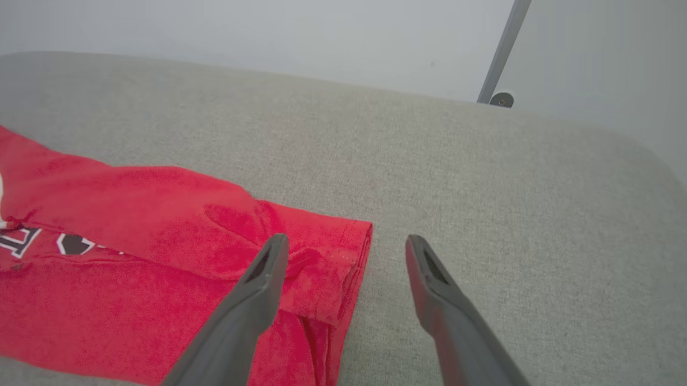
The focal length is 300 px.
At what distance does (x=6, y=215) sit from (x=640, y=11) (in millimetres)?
794

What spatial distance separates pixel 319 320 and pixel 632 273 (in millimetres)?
232

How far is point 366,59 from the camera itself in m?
0.596

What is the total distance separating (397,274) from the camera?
0.211 meters

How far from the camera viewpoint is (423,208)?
24.8 centimetres

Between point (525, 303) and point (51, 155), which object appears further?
point (51, 155)

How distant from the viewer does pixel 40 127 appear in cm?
31.5

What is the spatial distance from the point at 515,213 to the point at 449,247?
0.237 ft

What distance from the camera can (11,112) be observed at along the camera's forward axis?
1.117 feet

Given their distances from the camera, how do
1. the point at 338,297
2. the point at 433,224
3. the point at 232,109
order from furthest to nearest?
the point at 232,109 > the point at 433,224 > the point at 338,297

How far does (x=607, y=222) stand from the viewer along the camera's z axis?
0.804ft

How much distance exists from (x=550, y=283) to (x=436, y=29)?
18.48 inches

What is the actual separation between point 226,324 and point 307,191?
0.623ft

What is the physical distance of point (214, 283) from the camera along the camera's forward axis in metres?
0.203

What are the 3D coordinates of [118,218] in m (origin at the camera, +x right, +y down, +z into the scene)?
(-0.162, 0.018, 0.210)

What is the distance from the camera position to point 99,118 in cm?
32.3

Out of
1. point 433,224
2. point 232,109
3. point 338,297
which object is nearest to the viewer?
point 338,297

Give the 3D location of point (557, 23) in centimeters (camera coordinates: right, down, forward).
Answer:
(36.0, -28.6, 48.6)

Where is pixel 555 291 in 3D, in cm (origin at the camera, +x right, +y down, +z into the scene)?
(14.7, 6.9, 20.5)

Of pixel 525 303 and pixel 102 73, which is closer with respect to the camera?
pixel 525 303

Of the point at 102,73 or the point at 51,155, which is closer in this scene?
the point at 51,155

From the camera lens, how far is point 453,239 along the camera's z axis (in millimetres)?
230

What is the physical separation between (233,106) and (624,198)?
1.328 ft
